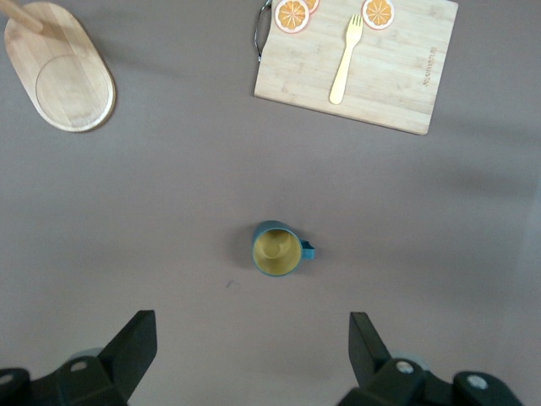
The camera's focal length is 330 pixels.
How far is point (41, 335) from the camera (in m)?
0.607
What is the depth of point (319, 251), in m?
0.633
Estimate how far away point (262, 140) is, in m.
0.603
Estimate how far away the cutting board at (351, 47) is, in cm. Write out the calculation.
Actual size ≈ 32.4 cm
Endpoints: (270, 29), (442, 69)
Size in the image = √((442 - 270)² + (69 - 29)²) = 177 px
Distance from the camera = focal length × actual size / size in the image = 330 × 32.4 / 177 = 60.4 cm
